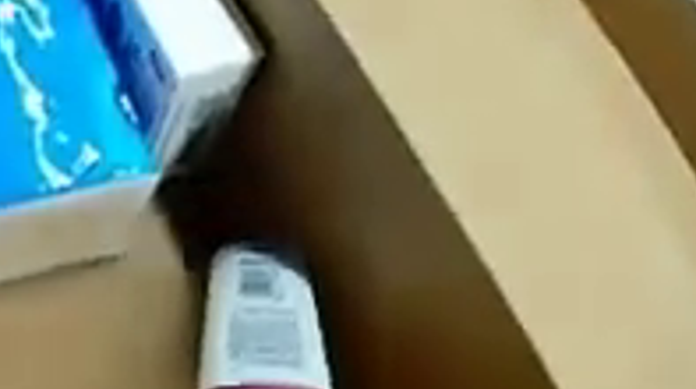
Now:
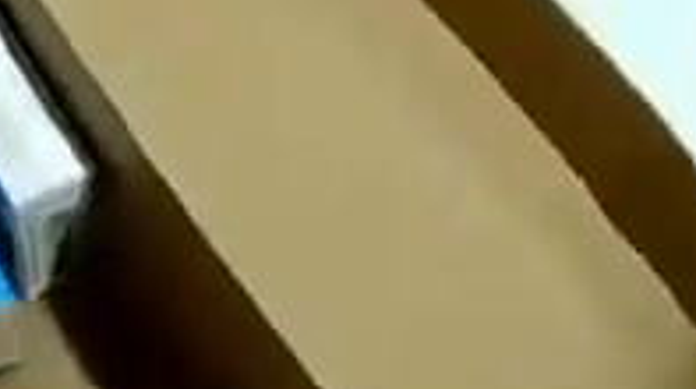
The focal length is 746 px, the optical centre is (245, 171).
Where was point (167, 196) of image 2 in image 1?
[361, 88]
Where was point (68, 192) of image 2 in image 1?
[228, 75]
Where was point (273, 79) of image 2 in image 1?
[443, 1]
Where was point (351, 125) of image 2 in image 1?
[510, 59]
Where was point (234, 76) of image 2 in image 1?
out of view
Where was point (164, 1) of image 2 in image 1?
out of view
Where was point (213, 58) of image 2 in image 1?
out of view
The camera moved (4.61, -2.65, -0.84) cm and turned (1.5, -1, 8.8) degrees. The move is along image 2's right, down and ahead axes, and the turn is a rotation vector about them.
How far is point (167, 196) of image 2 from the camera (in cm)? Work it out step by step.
Same point in image 1: (361, 88)
Lens distortion: small
With the camera's turn undone = (361, 88) rotated by (-1.5, 1, -8.8) degrees = (361, 90)
Disparity in x = 361 - 167 = 194 px
Pixels from centre = 361 - 245 = 116 px
Depth = (focal length × move right - pixels from centre × move ahead) / disparity = (746 × 4.61 - 116 × (-0.84)) / 194 = (3439.06 - (-97.44)) / 194 = 3536.5 / 194 = 18.2 cm
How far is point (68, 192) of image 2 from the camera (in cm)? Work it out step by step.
Same point in image 1: (228, 75)
Lens distortion: small
With the camera's turn undone = (228, 75) rotated by (-1.5, 1, -8.8) degrees = (228, 97)
Disparity in x = 228 - 68 = 160 px
Pixels from centre = 228 - 245 = -17 px
Depth = (focal length × move right - pixels from centre × move ahead) / disparity = (746 × 4.61 - (-17) × (-0.84)) / 160 = (3439.06 - 14.28) / 160 = 3424.78 / 160 = 21.4 cm
